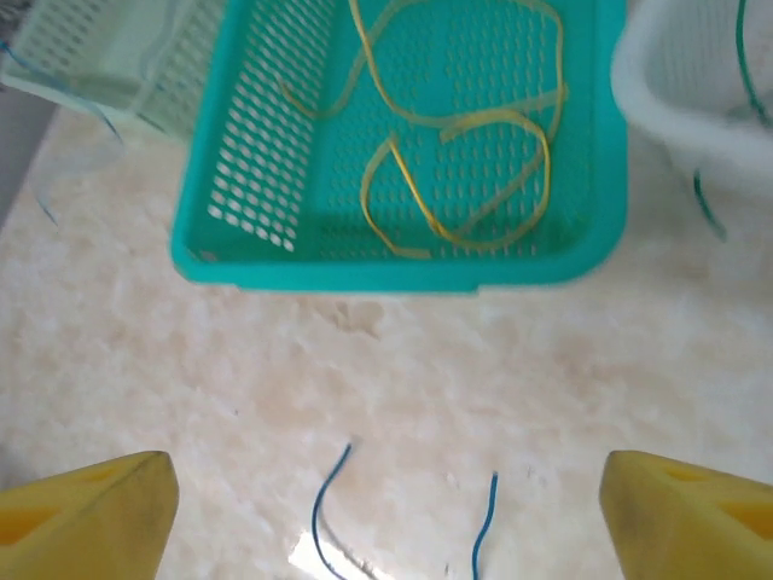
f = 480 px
Identify whether the teal basket located at x=269, y=220 is left or right of the gripper in the image. Tell me briefly.
The answer is left.
Tool tip moves 20 cm along its heading. Still short of the teal basket located at x=269, y=220 afterwards?
yep
